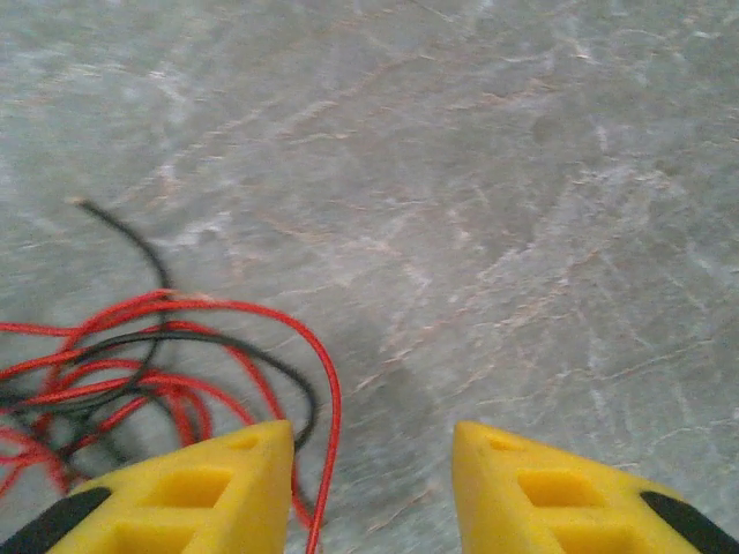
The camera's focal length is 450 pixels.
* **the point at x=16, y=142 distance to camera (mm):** 191
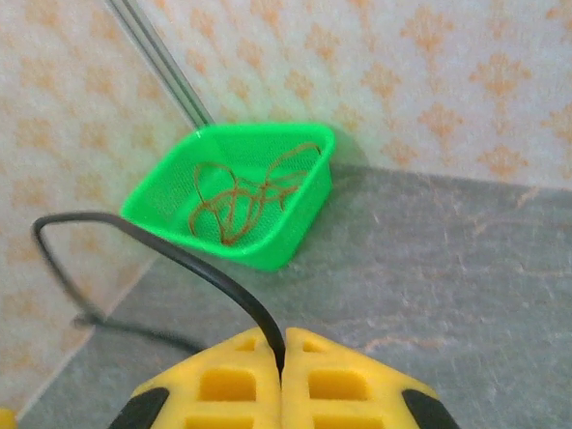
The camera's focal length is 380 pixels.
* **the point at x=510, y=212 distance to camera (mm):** 474
